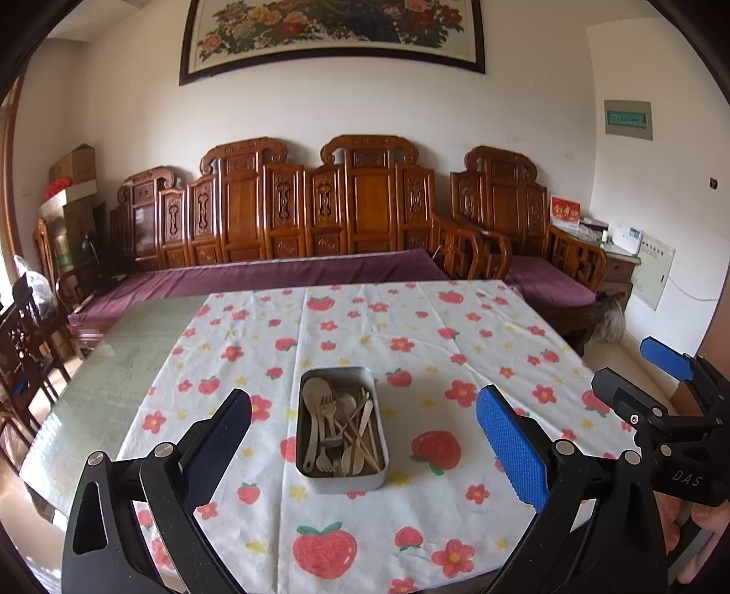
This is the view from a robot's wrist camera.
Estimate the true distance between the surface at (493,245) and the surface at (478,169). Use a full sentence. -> In the real scene, the surface at (493,245) and the surface at (478,169) are separated by 60 centimetres, point to point.
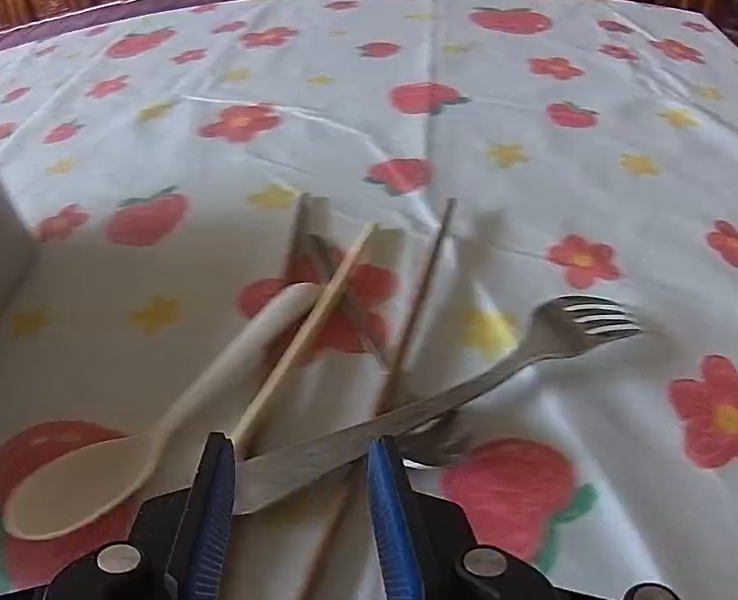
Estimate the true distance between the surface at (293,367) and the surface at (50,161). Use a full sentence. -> In the real scene, the surface at (293,367) and the surface at (50,161) are separated by 29 centimetres, point to point.
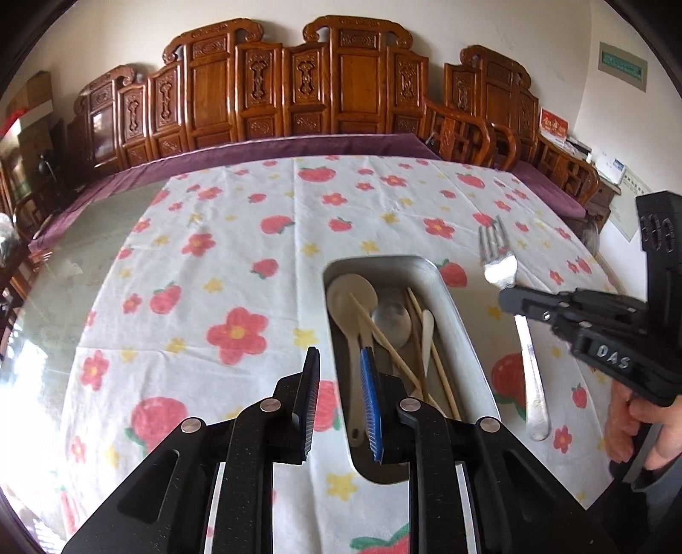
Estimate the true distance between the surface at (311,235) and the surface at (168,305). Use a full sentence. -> In the real scene, the surface at (311,235) and the surface at (168,305) are separated by 22 centimetres, point to point.
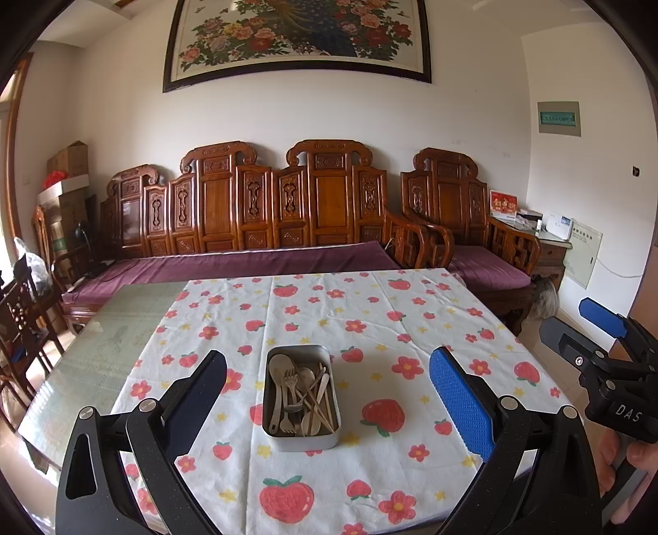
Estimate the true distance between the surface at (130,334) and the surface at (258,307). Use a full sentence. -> In the real scene, the surface at (130,334) and the surface at (258,307) are separated by 42 centimetres, point to point.
